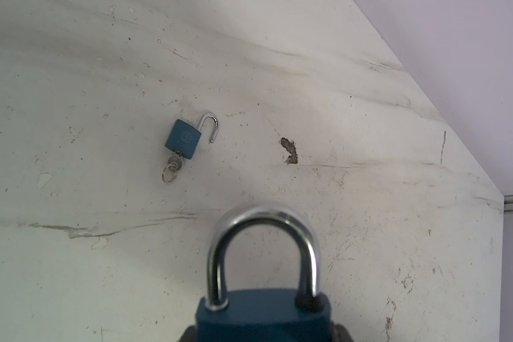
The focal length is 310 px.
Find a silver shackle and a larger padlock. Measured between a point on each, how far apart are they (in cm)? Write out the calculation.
Silver shackle: pixel (294, 221), depth ≈ 8.3 cm
Larger padlock: pixel (264, 329), depth ≈ 7.9 cm
Difference in the image plane ≈ 2.7 cm
Depth difference = 8.3 − 7.9 = 0.4 cm
Total distance = √(difference in the image plane² + depth difference²) = √(2.7² + 0.4²) = 2.7 cm
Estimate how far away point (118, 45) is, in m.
0.257
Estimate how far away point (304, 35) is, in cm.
39.4
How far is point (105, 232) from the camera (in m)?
0.230
